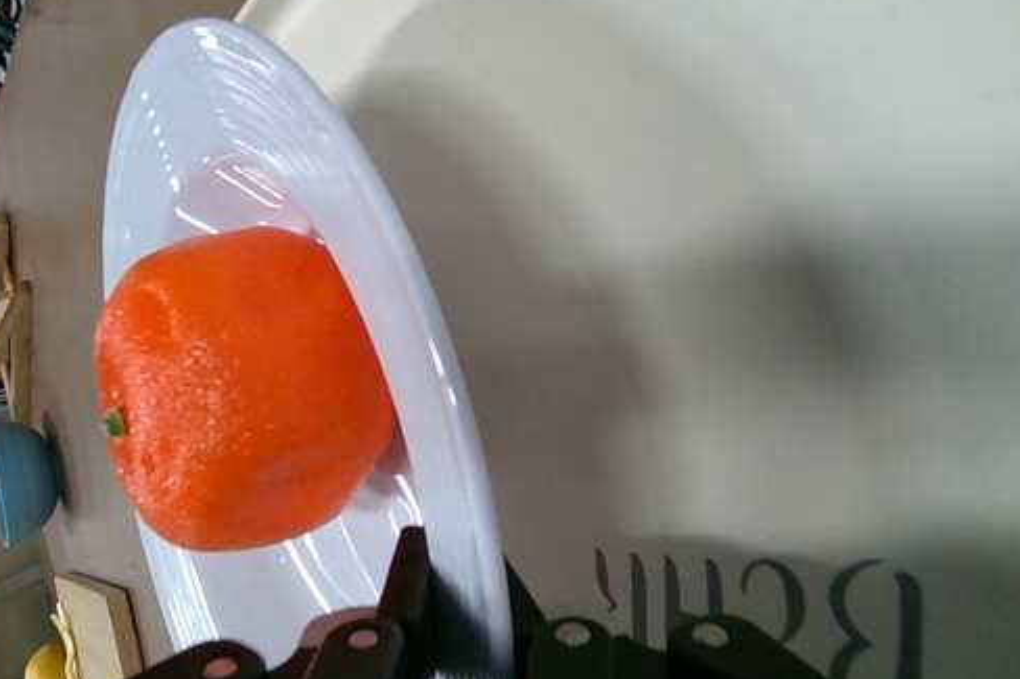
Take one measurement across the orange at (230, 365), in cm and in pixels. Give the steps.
Real size ≈ 6.9 cm
Opposite edges: (189, 241), (288, 538)
Size in pixels = sqrt((288 - 189)^2 + (538 - 241)^2) = 313 px
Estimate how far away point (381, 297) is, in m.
0.122
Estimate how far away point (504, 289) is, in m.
0.199
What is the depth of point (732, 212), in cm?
14.5
